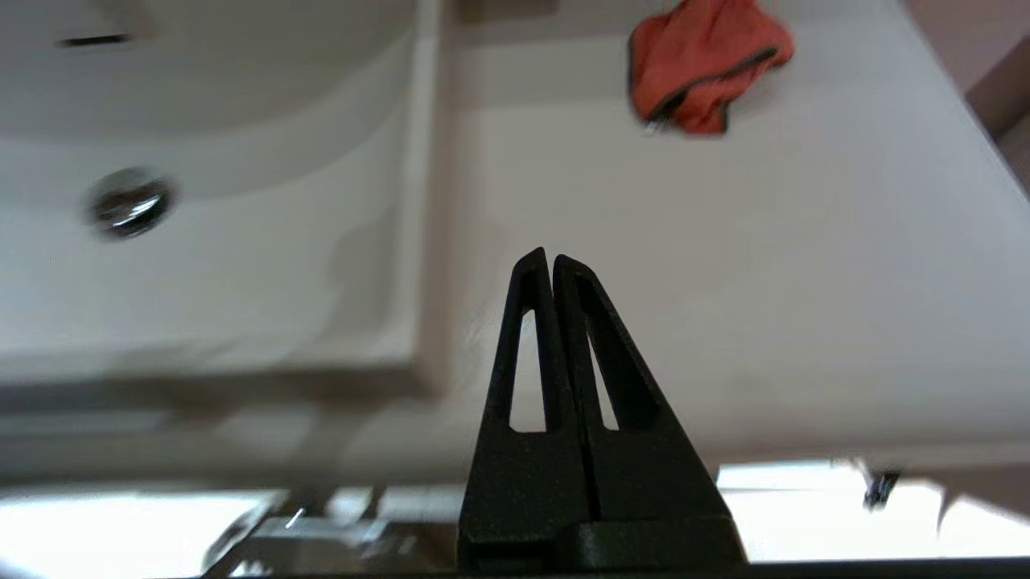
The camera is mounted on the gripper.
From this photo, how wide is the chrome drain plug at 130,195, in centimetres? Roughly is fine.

7 centimetres

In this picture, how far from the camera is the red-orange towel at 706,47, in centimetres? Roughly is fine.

36 centimetres

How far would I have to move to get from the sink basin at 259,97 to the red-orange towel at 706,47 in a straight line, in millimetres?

385 millimetres

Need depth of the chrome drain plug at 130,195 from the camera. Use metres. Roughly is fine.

0.46 metres

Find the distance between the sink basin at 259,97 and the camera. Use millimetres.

471 millimetres

